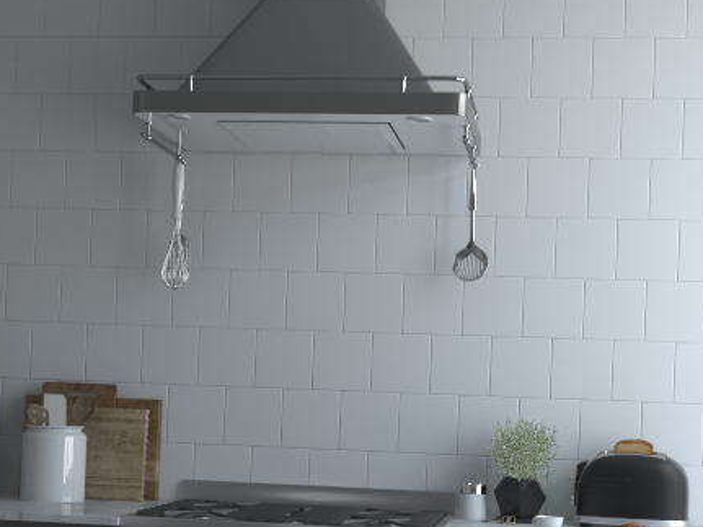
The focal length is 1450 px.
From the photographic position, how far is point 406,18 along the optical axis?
4.15 metres

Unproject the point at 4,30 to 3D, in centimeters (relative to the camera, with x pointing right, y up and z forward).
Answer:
(-102, 68, 432)

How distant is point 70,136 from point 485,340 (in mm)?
1344

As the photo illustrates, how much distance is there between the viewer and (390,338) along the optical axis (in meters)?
4.06

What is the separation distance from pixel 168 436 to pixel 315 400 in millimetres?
440

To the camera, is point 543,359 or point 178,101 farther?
point 543,359

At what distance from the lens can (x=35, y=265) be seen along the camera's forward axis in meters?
4.24

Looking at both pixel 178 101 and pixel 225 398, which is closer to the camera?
pixel 178 101

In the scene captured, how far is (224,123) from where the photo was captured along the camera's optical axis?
372 cm

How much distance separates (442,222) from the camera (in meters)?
4.07

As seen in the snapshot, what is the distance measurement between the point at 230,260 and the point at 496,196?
2.54 feet

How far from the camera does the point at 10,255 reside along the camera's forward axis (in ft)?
13.9

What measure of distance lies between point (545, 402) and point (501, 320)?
0.26m

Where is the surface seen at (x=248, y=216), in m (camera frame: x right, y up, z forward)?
(-0.29, 0.13, 4.16)

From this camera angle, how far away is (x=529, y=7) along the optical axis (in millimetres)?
4098

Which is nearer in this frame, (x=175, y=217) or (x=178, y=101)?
(x=178, y=101)

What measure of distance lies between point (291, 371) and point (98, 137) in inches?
34.9

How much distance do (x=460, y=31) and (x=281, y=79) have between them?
0.73 m

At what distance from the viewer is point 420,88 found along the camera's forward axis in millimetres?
3633

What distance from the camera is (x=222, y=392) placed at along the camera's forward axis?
13.5 feet

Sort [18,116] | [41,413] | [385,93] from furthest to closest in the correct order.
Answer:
[18,116] → [41,413] → [385,93]

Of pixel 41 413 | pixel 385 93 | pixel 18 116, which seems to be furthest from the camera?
pixel 18 116

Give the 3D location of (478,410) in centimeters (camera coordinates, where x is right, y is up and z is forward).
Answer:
(35, -41, 401)
